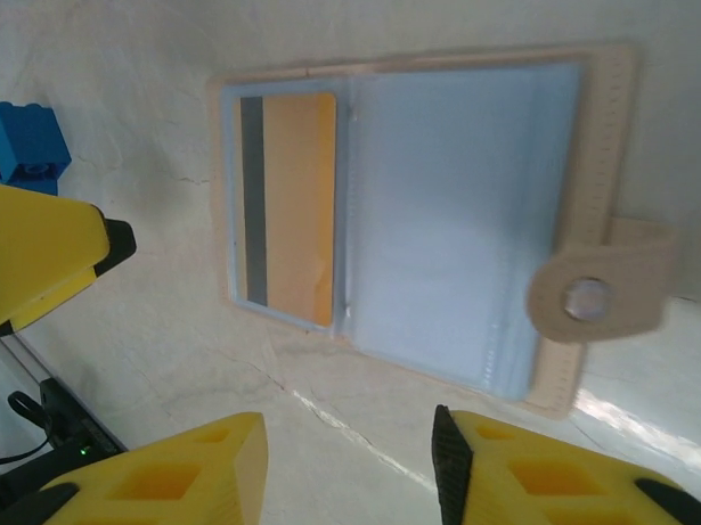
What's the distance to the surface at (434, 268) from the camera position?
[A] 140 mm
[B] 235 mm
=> A
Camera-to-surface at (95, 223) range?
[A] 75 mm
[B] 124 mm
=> B
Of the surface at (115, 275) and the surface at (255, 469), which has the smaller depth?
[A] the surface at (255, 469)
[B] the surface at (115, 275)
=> A
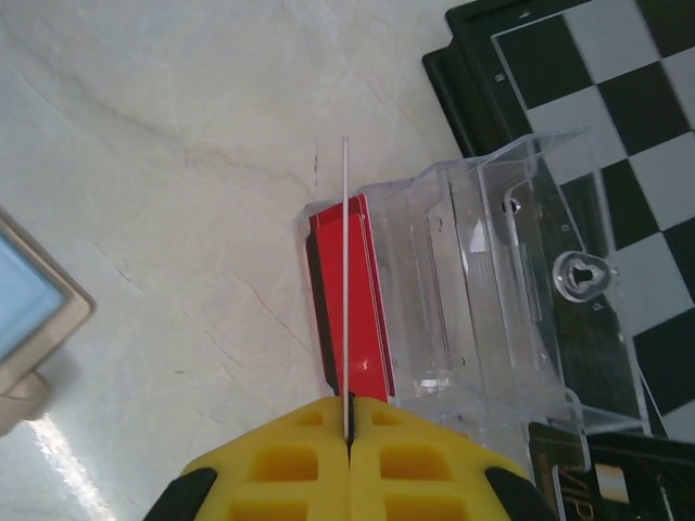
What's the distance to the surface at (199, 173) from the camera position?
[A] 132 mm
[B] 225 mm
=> B
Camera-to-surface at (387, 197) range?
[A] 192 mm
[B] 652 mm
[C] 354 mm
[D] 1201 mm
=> A
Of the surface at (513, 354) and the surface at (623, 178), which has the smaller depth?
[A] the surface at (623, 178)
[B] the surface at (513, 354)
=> B
